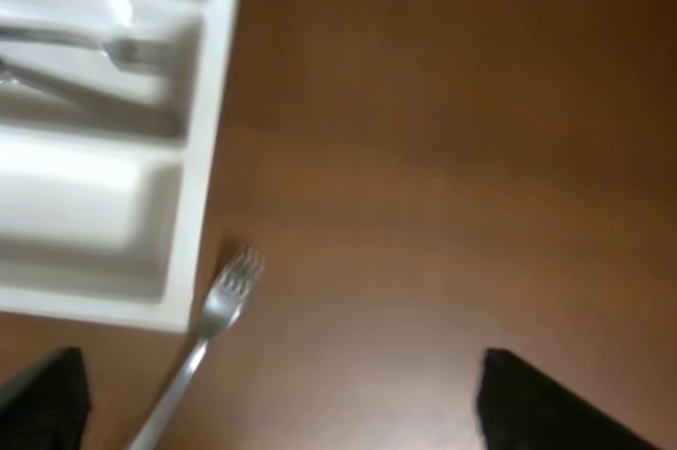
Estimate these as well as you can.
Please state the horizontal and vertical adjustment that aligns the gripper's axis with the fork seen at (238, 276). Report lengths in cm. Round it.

left 3; down 16

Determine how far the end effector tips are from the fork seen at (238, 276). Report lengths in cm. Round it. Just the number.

30

